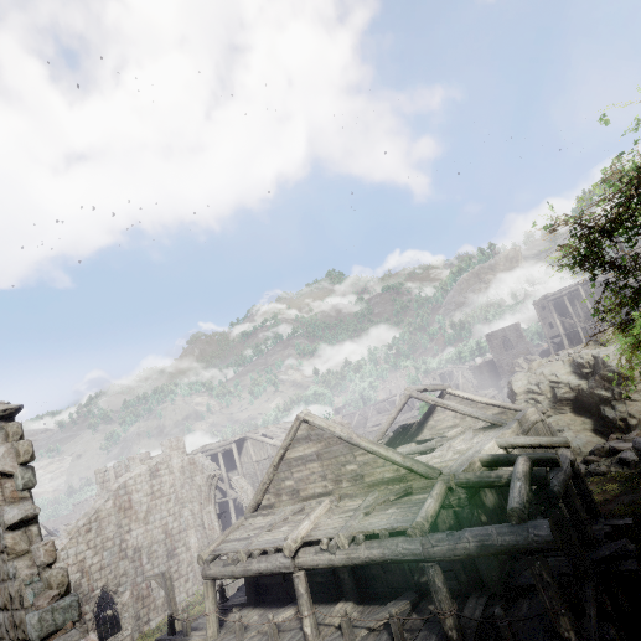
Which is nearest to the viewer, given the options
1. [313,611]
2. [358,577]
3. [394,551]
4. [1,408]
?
[1,408]

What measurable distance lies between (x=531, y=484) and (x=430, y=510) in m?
2.69

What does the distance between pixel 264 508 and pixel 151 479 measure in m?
17.3

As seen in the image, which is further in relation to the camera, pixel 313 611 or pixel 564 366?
pixel 564 366

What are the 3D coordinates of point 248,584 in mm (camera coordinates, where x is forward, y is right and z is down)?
(14552, -2727, 10174)

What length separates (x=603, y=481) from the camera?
20462 millimetres

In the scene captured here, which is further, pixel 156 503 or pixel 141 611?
pixel 156 503

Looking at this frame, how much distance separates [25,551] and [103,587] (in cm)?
2351

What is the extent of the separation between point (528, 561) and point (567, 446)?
695 centimetres

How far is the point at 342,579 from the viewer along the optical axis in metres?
12.0

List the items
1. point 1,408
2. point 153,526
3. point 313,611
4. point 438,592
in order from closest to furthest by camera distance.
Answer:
point 1,408 < point 438,592 < point 313,611 < point 153,526

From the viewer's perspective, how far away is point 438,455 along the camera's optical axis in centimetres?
1571

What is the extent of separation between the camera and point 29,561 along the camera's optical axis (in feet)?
19.6

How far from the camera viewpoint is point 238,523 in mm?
15102

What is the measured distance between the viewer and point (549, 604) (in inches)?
286

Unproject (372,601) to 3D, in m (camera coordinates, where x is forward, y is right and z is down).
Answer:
(11.62, 1.62, 8.77)

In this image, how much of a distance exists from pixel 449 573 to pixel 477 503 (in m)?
2.53

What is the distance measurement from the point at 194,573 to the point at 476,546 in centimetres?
2731

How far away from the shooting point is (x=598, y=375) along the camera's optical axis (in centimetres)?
2660

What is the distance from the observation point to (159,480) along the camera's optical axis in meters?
29.1

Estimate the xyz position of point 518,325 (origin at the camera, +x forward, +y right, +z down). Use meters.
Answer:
(67.59, 34.39, 1.33)

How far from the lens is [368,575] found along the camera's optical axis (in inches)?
476

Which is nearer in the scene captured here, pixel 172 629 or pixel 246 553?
pixel 246 553
